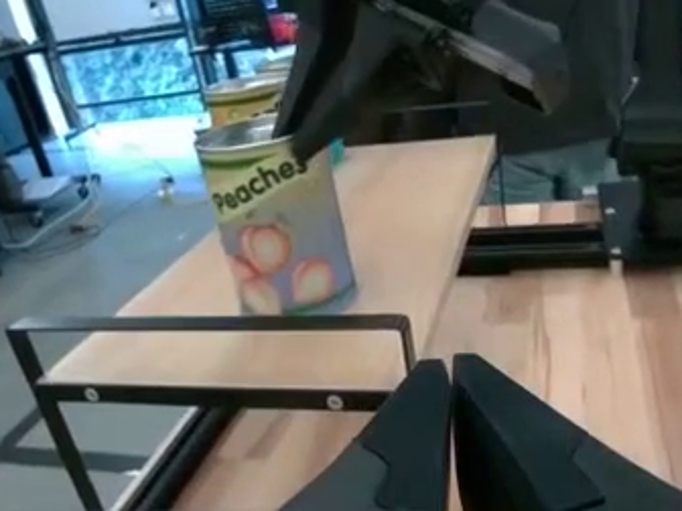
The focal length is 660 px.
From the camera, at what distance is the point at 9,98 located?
398.3 centimetres

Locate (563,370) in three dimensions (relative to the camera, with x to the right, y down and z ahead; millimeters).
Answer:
(178, 92, 513)

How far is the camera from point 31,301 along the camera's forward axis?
116.28 inches

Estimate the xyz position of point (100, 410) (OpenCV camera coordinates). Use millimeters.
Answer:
(-737, 480, 2064)

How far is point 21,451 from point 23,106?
2.606 m

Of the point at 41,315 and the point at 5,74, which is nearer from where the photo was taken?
the point at 41,315

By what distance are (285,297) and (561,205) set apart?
54.8 centimetres

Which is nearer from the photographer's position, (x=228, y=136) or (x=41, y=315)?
(x=228, y=136)

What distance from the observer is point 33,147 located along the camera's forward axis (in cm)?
402.8

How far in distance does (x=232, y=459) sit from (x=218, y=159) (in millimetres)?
262

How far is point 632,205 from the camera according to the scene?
2.330ft

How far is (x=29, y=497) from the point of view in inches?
68.96

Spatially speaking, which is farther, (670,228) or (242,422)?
(670,228)

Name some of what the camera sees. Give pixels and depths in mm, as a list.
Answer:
- pale wood shelf (419,203): 484 mm

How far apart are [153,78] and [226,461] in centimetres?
463.9

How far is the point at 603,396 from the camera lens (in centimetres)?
47.3

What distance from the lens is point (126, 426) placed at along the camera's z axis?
6.421ft

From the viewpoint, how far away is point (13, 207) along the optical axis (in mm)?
3767
